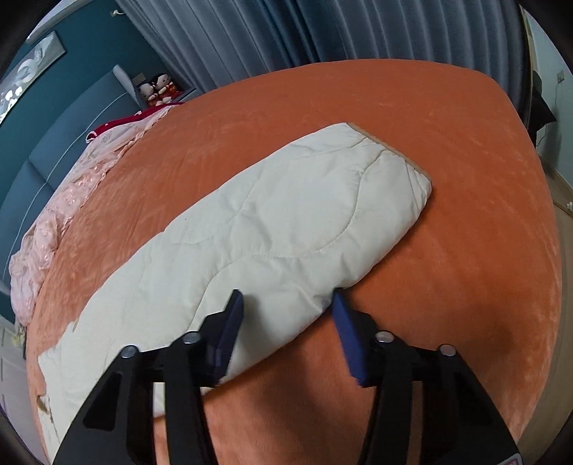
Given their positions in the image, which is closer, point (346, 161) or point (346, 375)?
point (346, 375)

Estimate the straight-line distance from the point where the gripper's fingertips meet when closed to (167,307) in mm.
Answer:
91

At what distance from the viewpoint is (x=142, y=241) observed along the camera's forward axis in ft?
0.781

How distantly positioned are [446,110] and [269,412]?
0.337m

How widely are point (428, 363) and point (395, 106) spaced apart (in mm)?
272

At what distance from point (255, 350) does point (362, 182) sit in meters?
0.113

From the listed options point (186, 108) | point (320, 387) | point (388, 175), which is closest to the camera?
point (320, 387)

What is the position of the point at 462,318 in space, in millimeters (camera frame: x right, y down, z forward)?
(89, 39, 83)

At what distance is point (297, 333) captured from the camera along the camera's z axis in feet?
0.359

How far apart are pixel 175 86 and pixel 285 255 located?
2034 mm

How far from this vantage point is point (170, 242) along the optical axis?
0.178 metres

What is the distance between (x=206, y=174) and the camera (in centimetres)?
26.1

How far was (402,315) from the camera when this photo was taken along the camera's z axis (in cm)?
9.7

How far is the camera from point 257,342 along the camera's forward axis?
0.107 metres

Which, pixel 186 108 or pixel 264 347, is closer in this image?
pixel 264 347

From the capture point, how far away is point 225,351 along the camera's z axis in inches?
3.07

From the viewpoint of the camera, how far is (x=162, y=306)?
143 millimetres

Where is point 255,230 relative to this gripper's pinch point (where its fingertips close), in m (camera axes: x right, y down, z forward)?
(-0.023, -0.044, 0.013)

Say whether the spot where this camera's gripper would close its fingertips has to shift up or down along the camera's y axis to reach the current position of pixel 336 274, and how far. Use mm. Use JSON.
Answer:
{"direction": "up", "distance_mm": 20}

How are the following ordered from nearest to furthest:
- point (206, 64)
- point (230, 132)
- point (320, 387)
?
point (320, 387) < point (230, 132) < point (206, 64)

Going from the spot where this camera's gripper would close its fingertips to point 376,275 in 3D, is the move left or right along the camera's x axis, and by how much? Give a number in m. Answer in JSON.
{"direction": "right", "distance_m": 0.047}

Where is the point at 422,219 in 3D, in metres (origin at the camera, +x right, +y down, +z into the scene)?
(0.085, -0.014, 0.124)

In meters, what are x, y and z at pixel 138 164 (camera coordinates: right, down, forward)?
(-0.437, -0.226, 0.509)

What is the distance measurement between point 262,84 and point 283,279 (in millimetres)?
533

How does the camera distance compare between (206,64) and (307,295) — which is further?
(206,64)

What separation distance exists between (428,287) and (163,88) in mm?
2058

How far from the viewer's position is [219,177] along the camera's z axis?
9.48 inches
